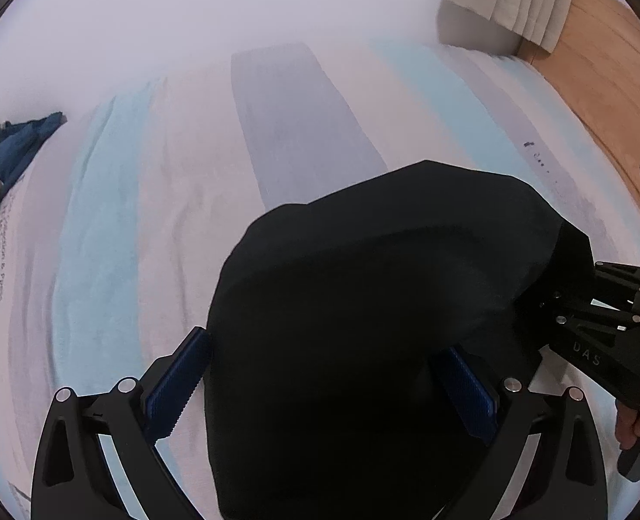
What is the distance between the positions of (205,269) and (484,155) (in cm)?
35.7

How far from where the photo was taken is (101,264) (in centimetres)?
20.1

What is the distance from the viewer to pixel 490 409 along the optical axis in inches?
2.43

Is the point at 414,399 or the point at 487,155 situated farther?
the point at 487,155

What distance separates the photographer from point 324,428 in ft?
0.352

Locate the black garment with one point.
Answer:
[364, 319]

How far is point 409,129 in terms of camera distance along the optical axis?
298 mm

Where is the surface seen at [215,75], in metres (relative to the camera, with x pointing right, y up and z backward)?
(-0.172, 0.305, -0.337)

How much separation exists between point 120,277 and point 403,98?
42.2 cm

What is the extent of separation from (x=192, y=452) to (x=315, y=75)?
47.0cm

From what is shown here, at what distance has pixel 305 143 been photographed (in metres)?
0.278

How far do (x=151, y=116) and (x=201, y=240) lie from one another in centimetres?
26.7

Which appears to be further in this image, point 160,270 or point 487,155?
point 487,155

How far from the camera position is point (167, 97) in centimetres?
32.0

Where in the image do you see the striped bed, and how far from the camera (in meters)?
(147,212), 0.234 meters

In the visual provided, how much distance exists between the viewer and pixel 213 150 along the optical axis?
0.273 m

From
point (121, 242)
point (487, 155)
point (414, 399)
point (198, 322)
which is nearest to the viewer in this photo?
point (414, 399)

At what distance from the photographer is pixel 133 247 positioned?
211 millimetres

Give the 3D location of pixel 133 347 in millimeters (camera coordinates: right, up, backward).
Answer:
(-143, -68, -160)
